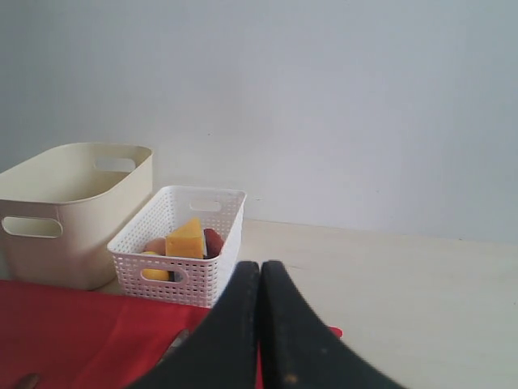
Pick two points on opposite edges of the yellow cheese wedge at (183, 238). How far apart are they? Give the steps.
True span ≈ 4.8 cm
Endpoints: (166, 238), (202, 238)
Span in pixels = 202 − 166 = 36 px
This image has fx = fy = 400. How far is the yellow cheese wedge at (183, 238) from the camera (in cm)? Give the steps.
Depth = focal length × true span / span in pixels = 400 × 4.8 / 36 = 53.3 cm
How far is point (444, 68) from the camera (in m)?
0.596
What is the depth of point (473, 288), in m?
0.585
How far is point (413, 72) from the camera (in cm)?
60.6
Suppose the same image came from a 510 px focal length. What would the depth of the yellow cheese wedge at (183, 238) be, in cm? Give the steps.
Depth = focal length × true span / span in pixels = 510 × 4.8 / 36 = 68.0 cm
